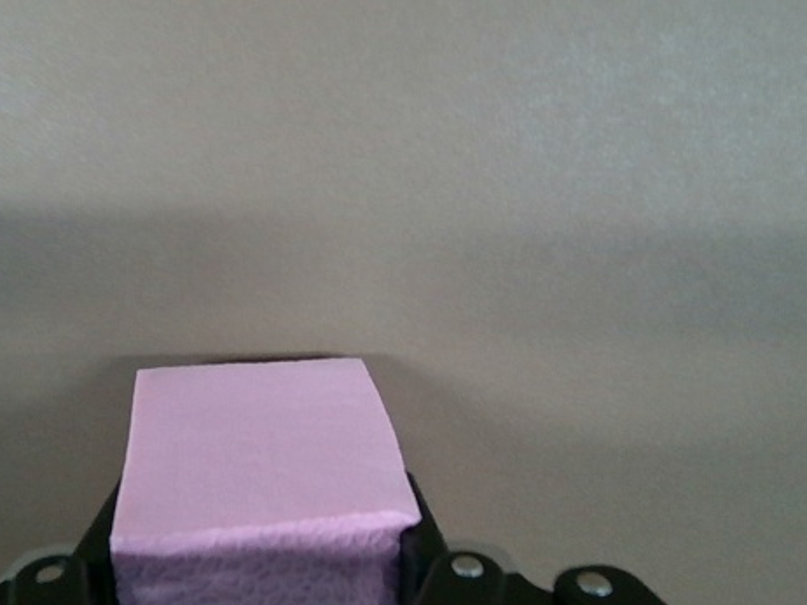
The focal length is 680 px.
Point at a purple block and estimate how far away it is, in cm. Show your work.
Location: (266, 504)
Opposite edges: (116, 514), (418, 514)
Size in pixels = 418 - 116 = 302 px
True size ≈ 5.7 cm
Depth = focal length * true size / size in pixels = 680 * 5.7 / 302 = 12.8 cm
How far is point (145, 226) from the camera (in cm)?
19.1
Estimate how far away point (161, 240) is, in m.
0.19
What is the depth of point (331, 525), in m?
0.12
